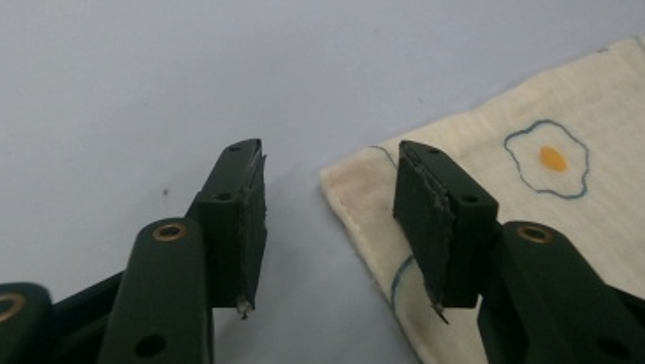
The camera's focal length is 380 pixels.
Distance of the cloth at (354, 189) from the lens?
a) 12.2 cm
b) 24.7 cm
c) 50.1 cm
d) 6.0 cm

a

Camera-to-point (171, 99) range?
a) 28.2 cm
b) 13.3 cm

b

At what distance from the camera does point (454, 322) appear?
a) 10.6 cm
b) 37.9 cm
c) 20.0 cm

a

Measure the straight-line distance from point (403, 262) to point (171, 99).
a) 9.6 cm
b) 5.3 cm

a

